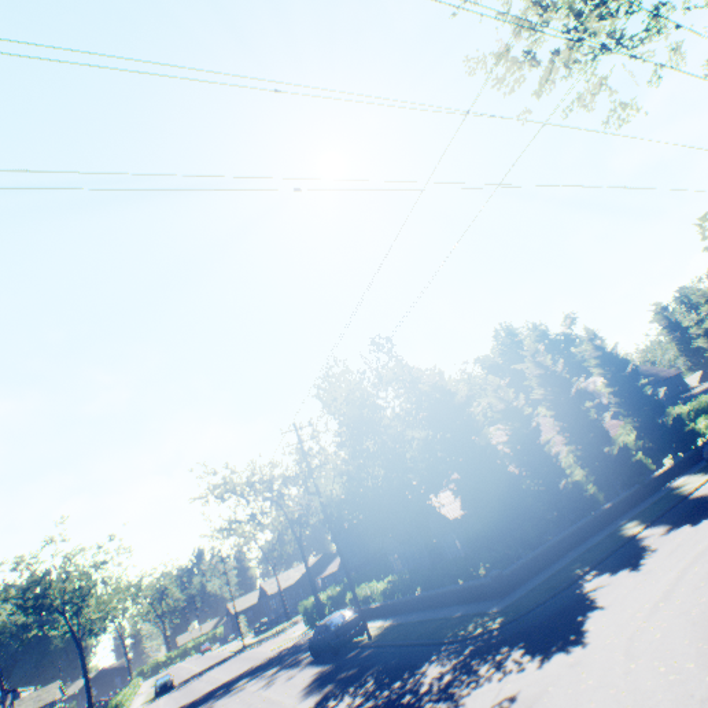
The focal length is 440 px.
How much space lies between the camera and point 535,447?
78.1ft

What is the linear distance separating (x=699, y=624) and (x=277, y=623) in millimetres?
72529

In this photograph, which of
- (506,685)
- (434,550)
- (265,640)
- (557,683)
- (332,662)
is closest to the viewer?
(557,683)

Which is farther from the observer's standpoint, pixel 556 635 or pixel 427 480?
pixel 427 480

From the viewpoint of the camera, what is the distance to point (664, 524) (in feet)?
55.2

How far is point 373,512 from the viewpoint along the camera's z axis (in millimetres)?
27226

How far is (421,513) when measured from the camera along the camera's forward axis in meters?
28.2

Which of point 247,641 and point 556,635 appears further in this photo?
point 247,641

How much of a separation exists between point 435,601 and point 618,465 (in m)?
12.2

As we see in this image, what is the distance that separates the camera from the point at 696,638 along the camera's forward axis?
26.8 ft

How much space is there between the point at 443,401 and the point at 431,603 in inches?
401

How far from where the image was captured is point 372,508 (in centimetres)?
2659

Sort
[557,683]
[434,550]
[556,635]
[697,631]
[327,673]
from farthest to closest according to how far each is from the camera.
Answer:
[434,550] > [327,673] > [556,635] > [557,683] > [697,631]

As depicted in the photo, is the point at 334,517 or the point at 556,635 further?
the point at 334,517

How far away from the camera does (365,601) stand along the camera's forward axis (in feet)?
102

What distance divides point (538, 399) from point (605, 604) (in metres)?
64.9

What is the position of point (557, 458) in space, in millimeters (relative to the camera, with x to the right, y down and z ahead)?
(10806, 5451, 22949)

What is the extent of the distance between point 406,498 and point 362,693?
984cm

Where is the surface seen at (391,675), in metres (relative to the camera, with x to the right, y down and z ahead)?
(1.37, 10.89, 15.78)

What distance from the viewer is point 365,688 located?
1590 cm

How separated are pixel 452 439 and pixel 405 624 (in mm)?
9234

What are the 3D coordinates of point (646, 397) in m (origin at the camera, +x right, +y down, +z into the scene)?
(19.70, 2.83, 28.52)

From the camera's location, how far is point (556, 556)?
1969 centimetres
